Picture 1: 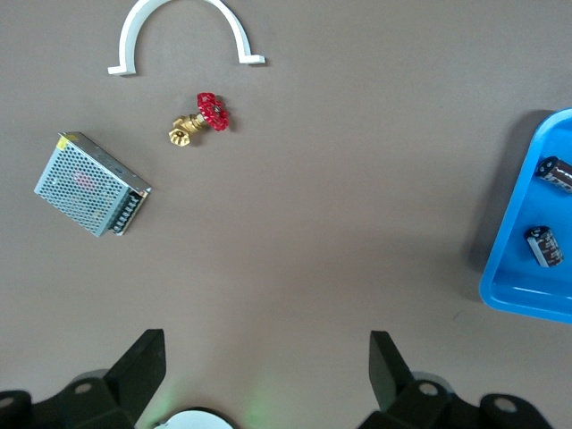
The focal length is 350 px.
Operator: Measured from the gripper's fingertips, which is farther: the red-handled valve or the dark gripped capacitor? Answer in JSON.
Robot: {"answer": "dark gripped capacitor"}
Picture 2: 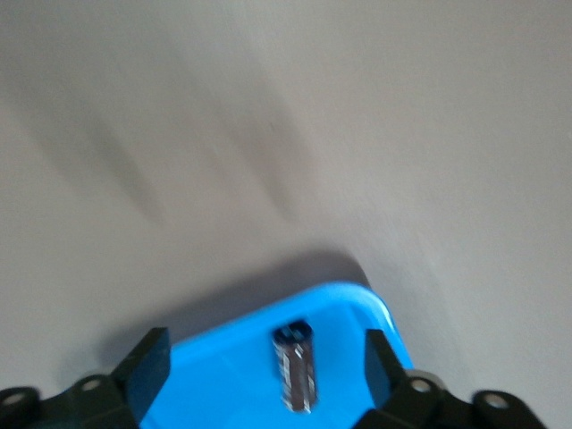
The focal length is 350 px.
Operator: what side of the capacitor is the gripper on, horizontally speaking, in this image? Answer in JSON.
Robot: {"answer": "left"}
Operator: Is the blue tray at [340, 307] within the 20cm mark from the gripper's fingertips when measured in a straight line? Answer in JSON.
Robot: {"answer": true}
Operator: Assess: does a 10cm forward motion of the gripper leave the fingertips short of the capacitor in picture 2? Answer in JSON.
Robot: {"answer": false}
